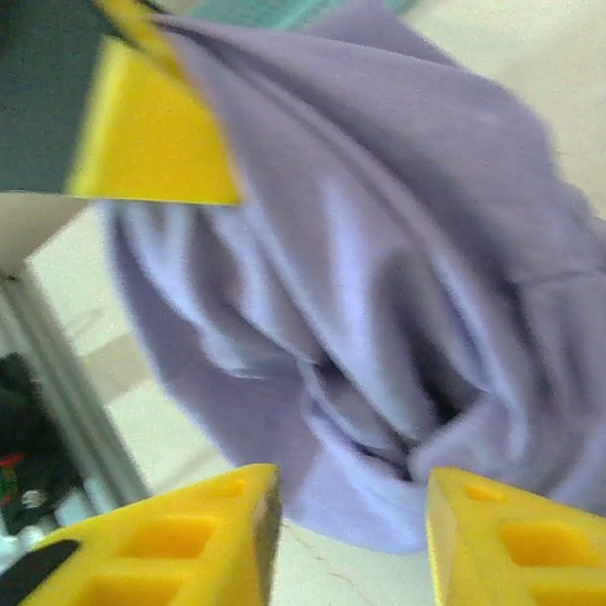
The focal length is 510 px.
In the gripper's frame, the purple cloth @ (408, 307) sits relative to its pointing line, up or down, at 0.012 metres up.
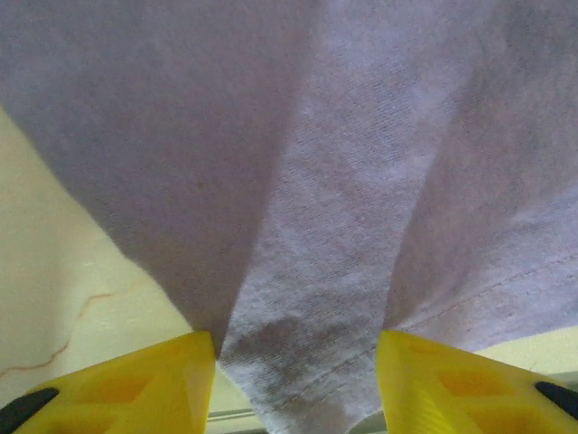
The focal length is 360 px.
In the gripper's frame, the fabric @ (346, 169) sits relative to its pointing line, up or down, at 0.046 metres up.
